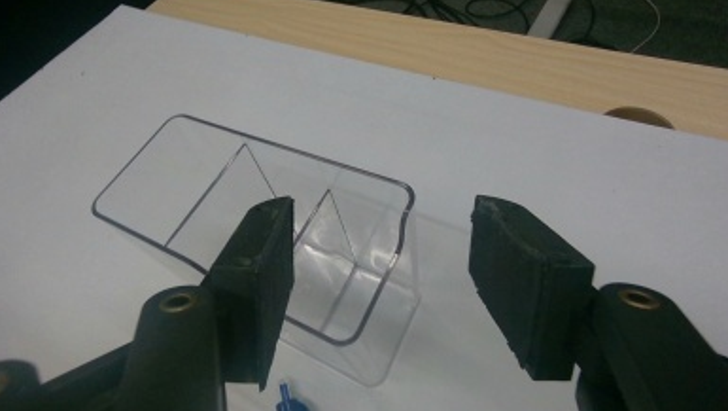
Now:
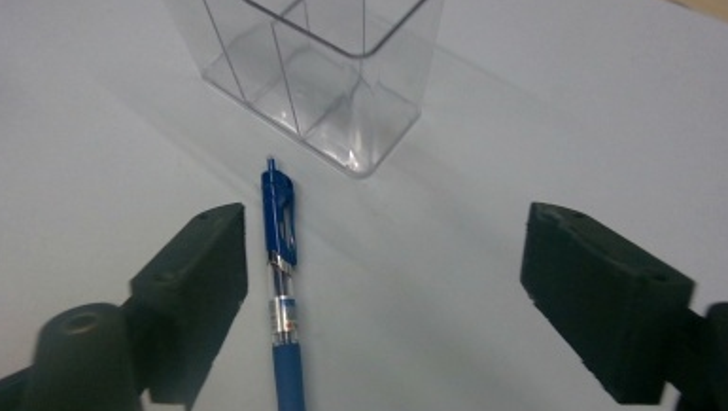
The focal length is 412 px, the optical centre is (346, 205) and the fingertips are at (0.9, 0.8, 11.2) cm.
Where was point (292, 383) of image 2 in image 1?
out of view
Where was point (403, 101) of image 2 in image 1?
[400, 287]
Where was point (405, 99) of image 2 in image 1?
[402, 284]
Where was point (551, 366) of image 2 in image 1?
out of view
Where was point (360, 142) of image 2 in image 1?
[367, 350]
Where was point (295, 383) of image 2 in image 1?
out of view
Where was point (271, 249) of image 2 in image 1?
out of view
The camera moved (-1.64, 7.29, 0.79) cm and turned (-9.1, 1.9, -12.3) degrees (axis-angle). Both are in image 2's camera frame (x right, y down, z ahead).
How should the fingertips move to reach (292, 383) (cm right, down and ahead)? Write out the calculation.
In image 1: out of view, so can't triangulate
Estimated depth ~ 16.5 cm
Right of the camera = (x - centre x) * depth / focal length = (292 - 346) * 16.5 / 412 = -2.2 cm
Down from the camera = (y - centre y) * depth / focal length = (383 - 205) * 16.5 / 412 = 7.1 cm
From the fingertips = (right, down, depth) - fingertips = (-2.2, 7.1, 16.5) - (0.9, 0.8, 11.2) = (-3.1, 6.3, 5.3) cm
Between the fingers? no
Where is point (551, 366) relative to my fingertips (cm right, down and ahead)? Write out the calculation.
In image 1: out of view, so can't triangulate
Estimated depth ~ 17.3 cm
Right of the camera = (x - centre x) * depth / focal length = (551 - 346) * 17.3 / 412 = 8.6 cm
Down from the camera = (y - centre y) * depth / focal length = (366 - 205) * 17.3 / 412 = 6.8 cm
From the fingertips = (right, down, depth) - fingertips = (8.6, 6.8, 17.3) - (0.9, 0.8, 11.2) = (7.7, 6.0, 6.1) cm
Between the fingers? no
